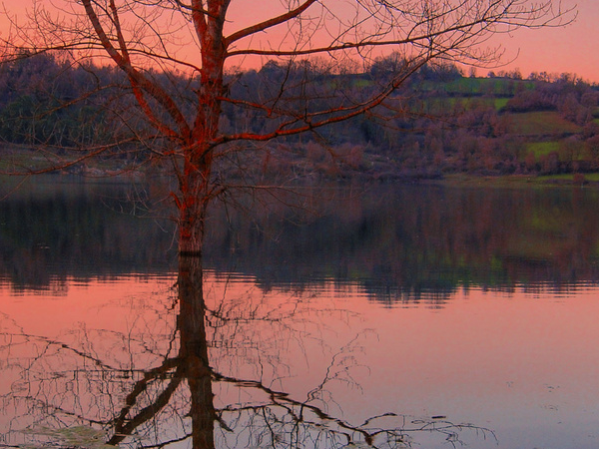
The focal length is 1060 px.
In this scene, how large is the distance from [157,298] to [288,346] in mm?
4606

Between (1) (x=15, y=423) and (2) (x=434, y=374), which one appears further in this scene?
(2) (x=434, y=374)

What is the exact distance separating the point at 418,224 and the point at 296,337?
24226 mm

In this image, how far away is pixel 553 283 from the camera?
21111 millimetres

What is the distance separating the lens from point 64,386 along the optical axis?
32.2 feet

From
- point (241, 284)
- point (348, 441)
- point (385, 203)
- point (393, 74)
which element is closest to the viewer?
point (348, 441)

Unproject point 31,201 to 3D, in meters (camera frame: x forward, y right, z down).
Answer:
(49.47, -12.74, -1.11)

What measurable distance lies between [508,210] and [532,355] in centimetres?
3859

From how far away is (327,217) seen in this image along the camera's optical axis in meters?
41.1

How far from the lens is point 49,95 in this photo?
16.8m

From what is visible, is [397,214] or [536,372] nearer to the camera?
[536,372]

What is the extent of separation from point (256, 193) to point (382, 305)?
3528 mm

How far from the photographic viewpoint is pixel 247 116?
18.2 metres

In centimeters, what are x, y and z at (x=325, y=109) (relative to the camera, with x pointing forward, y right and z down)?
(1557, 37, -168)

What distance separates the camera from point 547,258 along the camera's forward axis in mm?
26599

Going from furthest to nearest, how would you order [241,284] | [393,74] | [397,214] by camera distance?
1. [397,214]
2. [241,284]
3. [393,74]

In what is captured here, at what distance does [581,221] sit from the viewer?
144 feet

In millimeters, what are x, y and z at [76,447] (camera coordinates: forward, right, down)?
(7670, -1640, 1639)

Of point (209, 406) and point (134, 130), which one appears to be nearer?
point (209, 406)

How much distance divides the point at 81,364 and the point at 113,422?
96.0 inches

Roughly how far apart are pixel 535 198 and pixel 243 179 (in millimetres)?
49888

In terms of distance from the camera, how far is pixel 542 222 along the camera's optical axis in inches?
1673

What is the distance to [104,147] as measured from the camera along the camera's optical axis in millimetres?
16372
